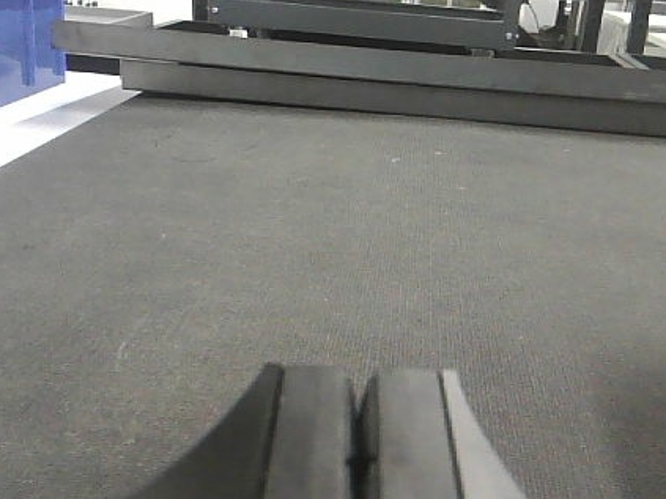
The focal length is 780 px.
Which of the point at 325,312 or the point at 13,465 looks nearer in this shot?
the point at 13,465

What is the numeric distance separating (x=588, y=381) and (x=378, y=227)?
0.24 meters

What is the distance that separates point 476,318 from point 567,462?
0.14 meters

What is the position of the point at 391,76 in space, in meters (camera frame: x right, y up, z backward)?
(0.071, 0.213, -0.956)

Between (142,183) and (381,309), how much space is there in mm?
299

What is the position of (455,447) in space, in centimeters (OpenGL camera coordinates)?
(1.5, -2.4, -9.3)

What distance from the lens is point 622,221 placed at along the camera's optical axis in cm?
66.2

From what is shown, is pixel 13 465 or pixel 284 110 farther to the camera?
pixel 284 110

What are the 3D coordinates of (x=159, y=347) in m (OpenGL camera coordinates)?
(-0.093, -0.052, -0.418)

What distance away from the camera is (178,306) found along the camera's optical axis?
465mm

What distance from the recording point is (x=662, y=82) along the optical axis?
92.3cm

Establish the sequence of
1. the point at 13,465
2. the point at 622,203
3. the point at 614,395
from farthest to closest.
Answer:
the point at 622,203
the point at 614,395
the point at 13,465

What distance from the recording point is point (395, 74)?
954 millimetres

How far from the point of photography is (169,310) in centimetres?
45.8

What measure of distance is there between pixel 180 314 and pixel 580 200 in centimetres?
41.0

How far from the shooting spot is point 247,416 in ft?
0.32

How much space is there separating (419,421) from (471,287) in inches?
16.87

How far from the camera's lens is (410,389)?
10.4 cm

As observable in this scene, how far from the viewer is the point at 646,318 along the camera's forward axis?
48.8 centimetres

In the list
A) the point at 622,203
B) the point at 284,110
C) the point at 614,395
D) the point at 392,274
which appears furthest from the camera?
the point at 284,110

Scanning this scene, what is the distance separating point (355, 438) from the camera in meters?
0.09

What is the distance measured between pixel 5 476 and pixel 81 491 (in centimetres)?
3.3

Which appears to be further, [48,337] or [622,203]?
[622,203]
